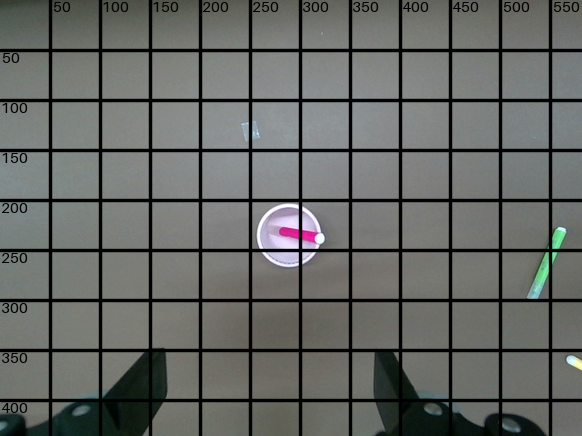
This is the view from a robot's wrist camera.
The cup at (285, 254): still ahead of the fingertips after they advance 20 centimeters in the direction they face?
Yes

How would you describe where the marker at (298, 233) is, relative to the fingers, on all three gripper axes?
Should be 1.7 centimeters to the right, 1.3 centimeters up and 36.5 centimeters forward.

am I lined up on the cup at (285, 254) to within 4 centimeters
Yes

